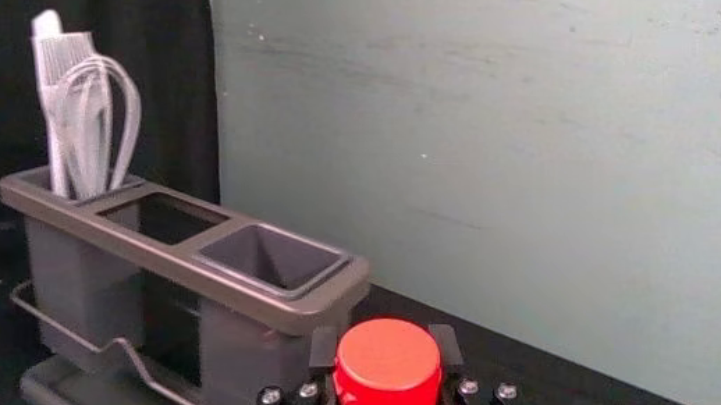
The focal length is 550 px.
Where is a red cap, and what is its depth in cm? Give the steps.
Location: (389, 377)
Edges: (334, 379), (440, 391)
Apparent span = √((440 - 334)² + (391 - 379)²) = 107 px
Real span ≈ 2.6 cm
Depth = focal length · real span / apparent span = 550 · 2.6 / 107 = 13.4 cm
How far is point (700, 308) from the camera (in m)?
0.670
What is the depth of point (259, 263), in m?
0.304
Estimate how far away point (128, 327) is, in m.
0.361
